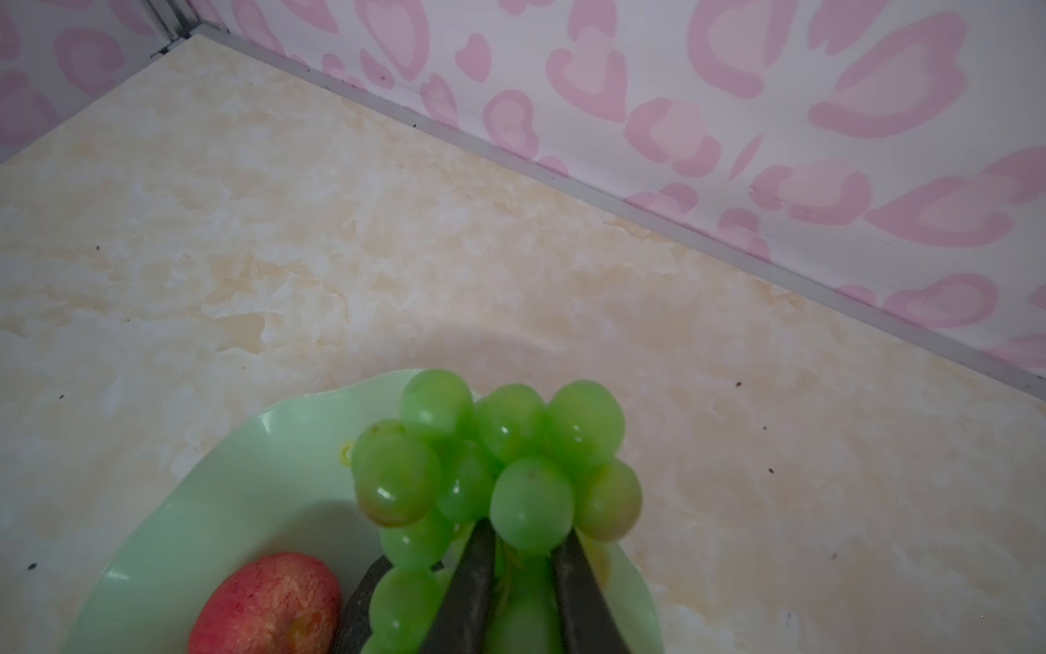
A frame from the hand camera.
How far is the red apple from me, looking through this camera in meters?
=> 0.153 m
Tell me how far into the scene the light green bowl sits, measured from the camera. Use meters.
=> 0.178 m
